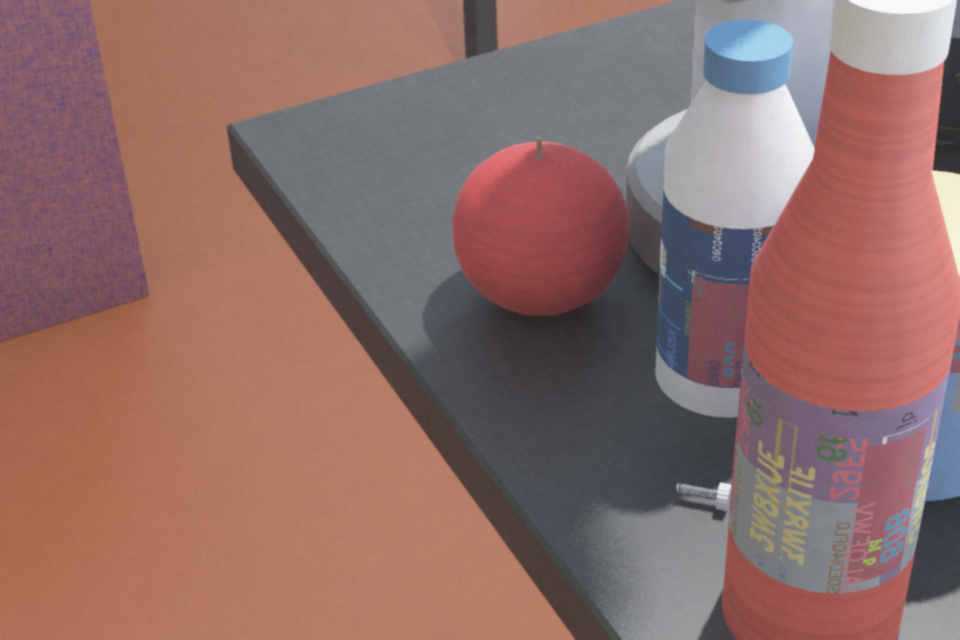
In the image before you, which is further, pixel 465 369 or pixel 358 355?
pixel 358 355

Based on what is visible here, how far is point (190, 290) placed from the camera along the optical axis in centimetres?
206.1

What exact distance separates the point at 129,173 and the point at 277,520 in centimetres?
76.6

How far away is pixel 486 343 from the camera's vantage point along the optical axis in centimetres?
66.1

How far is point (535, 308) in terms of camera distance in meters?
0.650

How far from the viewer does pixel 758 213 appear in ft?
1.841

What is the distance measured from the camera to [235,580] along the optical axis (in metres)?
1.656

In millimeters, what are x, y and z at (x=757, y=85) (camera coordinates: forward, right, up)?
(543, 95, 80)

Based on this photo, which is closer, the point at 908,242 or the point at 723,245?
the point at 908,242

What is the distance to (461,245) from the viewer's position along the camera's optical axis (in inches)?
25.60

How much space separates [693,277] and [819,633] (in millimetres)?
143

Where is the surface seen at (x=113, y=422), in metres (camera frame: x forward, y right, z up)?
(1.860, -0.429, -0.120)

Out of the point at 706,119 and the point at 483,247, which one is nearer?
the point at 706,119

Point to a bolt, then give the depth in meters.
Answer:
(709,494), 0.578 meters

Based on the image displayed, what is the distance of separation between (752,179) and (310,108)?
32.7 centimetres

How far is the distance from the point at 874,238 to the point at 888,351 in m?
0.033

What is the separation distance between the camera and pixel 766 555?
1.628 ft

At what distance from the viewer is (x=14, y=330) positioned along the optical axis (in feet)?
6.510
